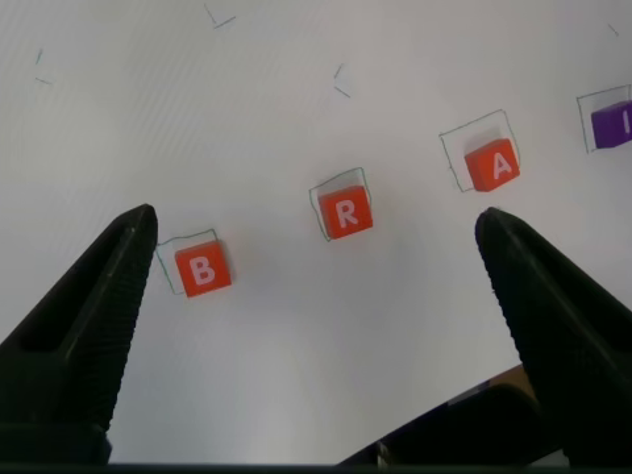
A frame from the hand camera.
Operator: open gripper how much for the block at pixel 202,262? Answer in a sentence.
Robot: For the block at pixel 202,262, the width is 2.9 cm.
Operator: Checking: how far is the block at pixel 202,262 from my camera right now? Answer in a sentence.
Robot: Seen from the camera, the block at pixel 202,262 lies at a depth of 27.0 cm.
